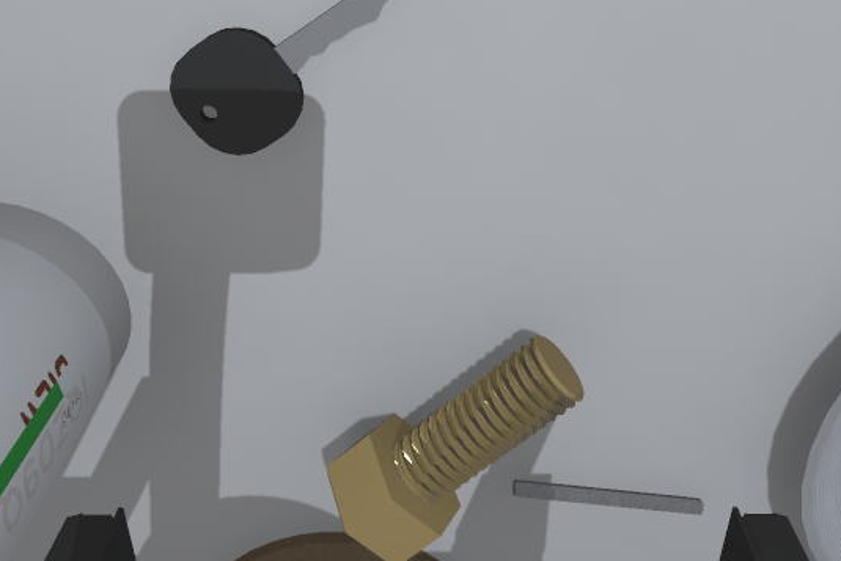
Depth-wise, along the approach, the driver bit @ <607, 497> lies in front of the fingers by 0.085 m.
Compared with the jaws, the key @ <260, 76> is off to the left.
The forward distance from the fingertips along the tool axis to the bolt @ <445, 451> is 0.066 m.
Depth-wise, along the approach, the key @ <260, 76> lies in front of the fingers by 0.087 m.
Relative to where the jaws point in the wrist view, the key @ <260, 76> is 0.044 m up.
